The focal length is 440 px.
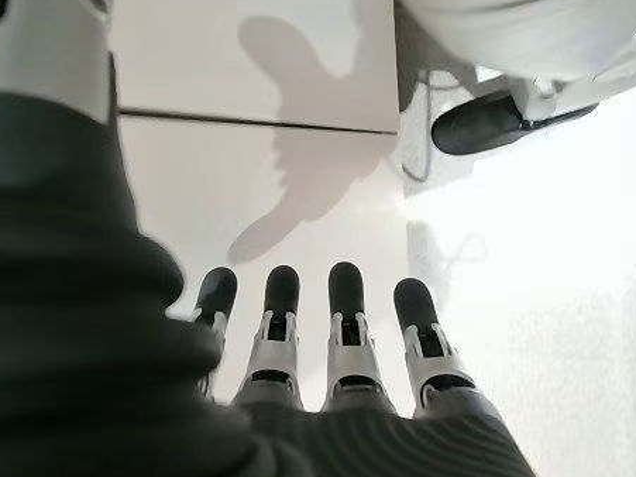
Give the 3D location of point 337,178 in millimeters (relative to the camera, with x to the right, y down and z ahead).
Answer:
(14, -42, 303)

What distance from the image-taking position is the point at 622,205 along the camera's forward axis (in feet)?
1.78

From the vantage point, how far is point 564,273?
1.911ft

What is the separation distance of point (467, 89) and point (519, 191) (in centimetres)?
14.4

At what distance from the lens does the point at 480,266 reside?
0.61 m

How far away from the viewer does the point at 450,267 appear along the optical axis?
0.62 meters

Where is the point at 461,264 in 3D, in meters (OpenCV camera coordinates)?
(0.195, 0.033, 0.618)

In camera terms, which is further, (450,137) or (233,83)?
(450,137)

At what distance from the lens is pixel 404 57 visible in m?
0.56

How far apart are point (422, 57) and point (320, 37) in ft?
1.08

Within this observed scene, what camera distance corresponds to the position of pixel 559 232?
57.1 cm

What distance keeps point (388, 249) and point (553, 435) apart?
1.321 feet

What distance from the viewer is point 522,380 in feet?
2.09

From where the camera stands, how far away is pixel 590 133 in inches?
20.91

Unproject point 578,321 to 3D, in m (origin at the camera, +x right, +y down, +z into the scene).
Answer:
(0.326, 0.100, 0.593)

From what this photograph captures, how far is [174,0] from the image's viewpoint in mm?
144

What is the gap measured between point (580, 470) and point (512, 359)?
16.5 cm

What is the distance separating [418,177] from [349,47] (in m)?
0.31

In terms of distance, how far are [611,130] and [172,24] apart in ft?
1.79
